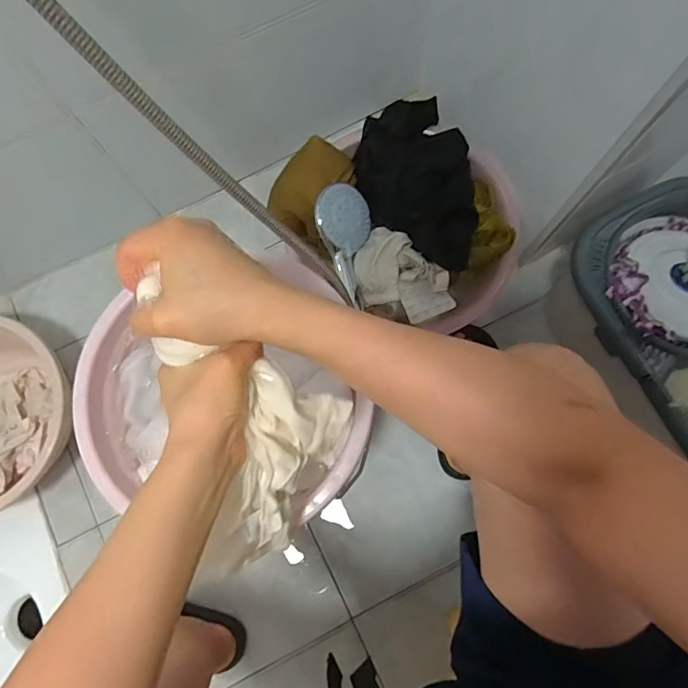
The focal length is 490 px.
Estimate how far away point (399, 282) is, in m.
0.681
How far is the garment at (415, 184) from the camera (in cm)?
72.5
